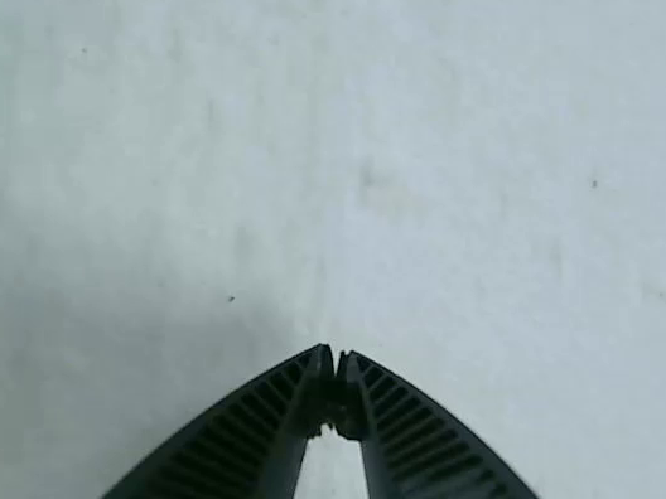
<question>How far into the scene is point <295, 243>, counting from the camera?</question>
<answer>Around 15.3 centimetres</answer>
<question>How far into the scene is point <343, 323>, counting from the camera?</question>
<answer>Around 15.7 centimetres</answer>
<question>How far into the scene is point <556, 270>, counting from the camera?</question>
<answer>Around 18.7 centimetres</answer>
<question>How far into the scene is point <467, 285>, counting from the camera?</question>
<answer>Around 17.4 centimetres</answer>
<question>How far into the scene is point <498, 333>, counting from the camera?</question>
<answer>Around 17.7 centimetres</answer>
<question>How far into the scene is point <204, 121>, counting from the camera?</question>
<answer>Around 14.6 centimetres</answer>
